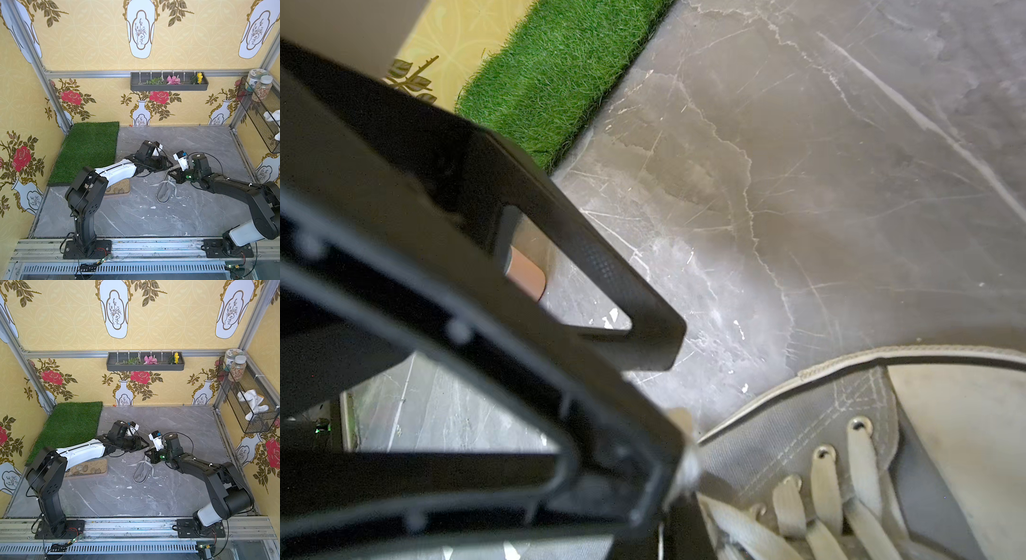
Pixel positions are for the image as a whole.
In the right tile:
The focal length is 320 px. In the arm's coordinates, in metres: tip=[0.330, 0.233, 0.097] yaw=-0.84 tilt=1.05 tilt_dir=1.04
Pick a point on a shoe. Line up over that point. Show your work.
Shoe: at (832, 434)
Spot straight below the gripper: (723, 462)
Error right in the image ≈ 0.046 m
Error up in the image ≈ 0.009 m
Image right, in the arm's axes = (cos(yaw), sin(yaw)) = (cos(-0.84), sin(-0.84)) = (0.667, -0.745)
Image up, in the arm's axes = (-sin(yaw), cos(yaw)) = (0.745, 0.667)
Move = error right · image right + error up · image up = 0.046 · (0.667, -0.745) + 0.009 · (0.745, 0.667) = (0.037, -0.028) m
New position = tip + move = (0.330, 0.233) + (0.037, -0.028) = (0.367, 0.205) m
Length of the move = √(0.037² + (-0.028)²) = 0.046 m
Lined up already (within 0.02 m)? 0.046 ≥ 0.02, so no
